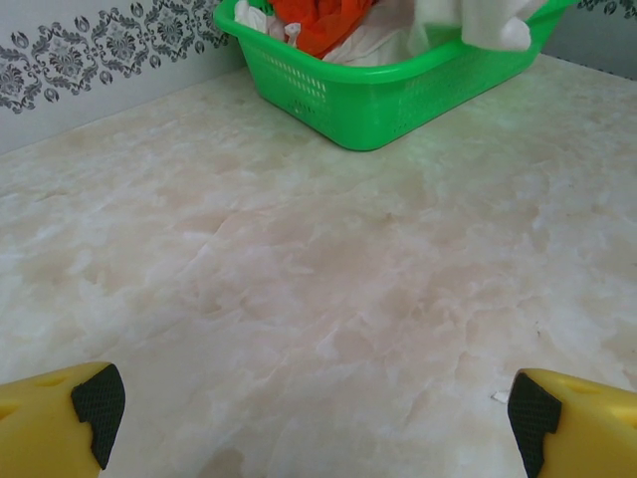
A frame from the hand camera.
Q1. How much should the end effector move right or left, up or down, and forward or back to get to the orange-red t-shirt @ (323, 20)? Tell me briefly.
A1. Roughly 0.8 centimetres to the right, 9.9 centimetres up and 35.6 centimetres forward.

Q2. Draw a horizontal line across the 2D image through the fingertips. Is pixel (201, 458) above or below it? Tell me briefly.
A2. In the 2D image, pixel (201, 458) is below the fingertips.

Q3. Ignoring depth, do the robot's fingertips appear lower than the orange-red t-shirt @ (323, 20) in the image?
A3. Yes.

